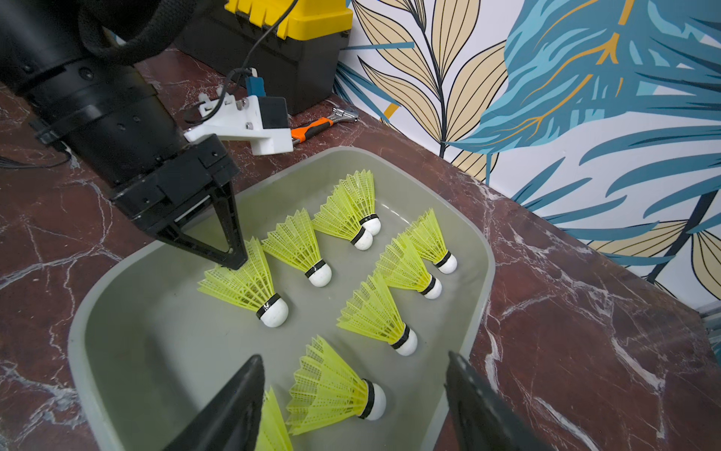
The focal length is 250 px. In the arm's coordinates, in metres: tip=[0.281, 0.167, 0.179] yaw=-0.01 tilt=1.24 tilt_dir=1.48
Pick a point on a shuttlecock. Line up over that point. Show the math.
Shuttlecock: pixel (335, 386)
Where the gripper would land: (313, 422)
Offset right in the image ≈ 0.014 m
Offset up in the image ≈ 0.021 m
Image right, in the arm's axes = (cos(yaw), sin(yaw)) = (cos(-0.01), sin(-0.01)) = (1.000, -0.010)
Image up, in the arm's axes = (-sin(yaw), cos(yaw)) = (0.010, 1.000)
Move = offset right × image right + offset up × image up = 0.014 × (1.000, -0.010) + 0.021 × (0.010, 1.000) = (0.014, 0.021) m
New position = tip + move = (0.281, 0.167) + (0.014, 0.021) = (0.295, 0.188) m
Distance to move = √(0.014² + 0.021²) = 0.025 m
Lined up before moving (within 0.02 m)? 0.025 ≥ 0.02, so no
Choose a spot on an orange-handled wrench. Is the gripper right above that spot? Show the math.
Orange-handled wrench: pixel (313, 126)
Where the gripper would land: (313, 422)
Offset right in the image ≈ -0.049 m
Offset up in the image ≈ 0.413 m
Image right, in the arm's axes = (cos(yaw), sin(yaw)) = (cos(-0.01), sin(-0.01)) = (1.000, -0.010)
Image up, in the arm's axes = (-sin(yaw), cos(yaw)) = (0.010, 1.000)
Move = offset right × image right + offset up × image up = -0.049 × (1.000, -0.010) + 0.413 × (0.010, 1.000) = (-0.045, 0.413) m
New position = tip + move = (0.281, 0.167) + (-0.045, 0.413) = (0.236, 0.580) m
Distance to move = √((-0.045)² + 0.413²) = 0.415 m
Lined up (within 0.02 m)? 0.415 ≥ 0.02, so no
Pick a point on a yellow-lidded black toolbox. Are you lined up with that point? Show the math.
Yellow-lidded black toolbox: pixel (296, 23)
Where the gripper would land: (313, 422)
Offset right in the image ≈ -0.096 m
Offset up in the image ≈ 0.428 m
Image right, in the arm's axes = (cos(yaw), sin(yaw)) = (cos(-0.01), sin(-0.01)) = (1.000, -0.010)
Image up, in the arm's axes = (-sin(yaw), cos(yaw)) = (0.010, 1.000)
Move = offset right × image right + offset up × image up = -0.096 × (1.000, -0.010) + 0.428 × (0.010, 1.000) = (-0.092, 0.429) m
New position = tip + move = (0.281, 0.167) + (-0.092, 0.429) = (0.189, 0.596) m
Distance to move = √((-0.092)² + 0.429²) = 0.439 m
Lined up (within 0.02 m)? 0.439 ≥ 0.02, so no
